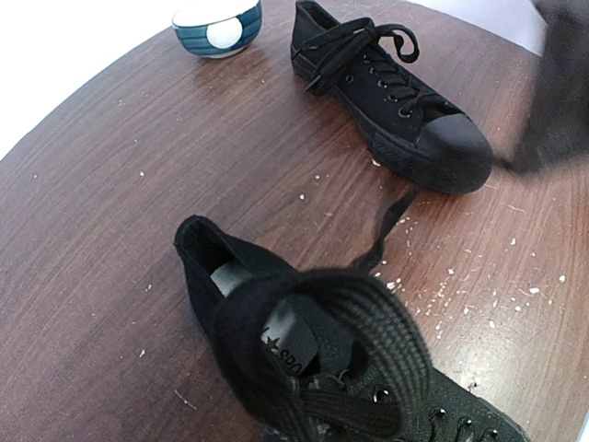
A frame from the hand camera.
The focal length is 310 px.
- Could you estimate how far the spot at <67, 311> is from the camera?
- 19.5 cm.
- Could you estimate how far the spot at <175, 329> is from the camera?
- 18.7 cm.
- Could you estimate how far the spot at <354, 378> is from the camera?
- 11.0 cm.
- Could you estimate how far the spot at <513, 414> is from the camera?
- 14.2 cm.
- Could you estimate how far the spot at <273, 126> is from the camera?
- 27.1 cm.
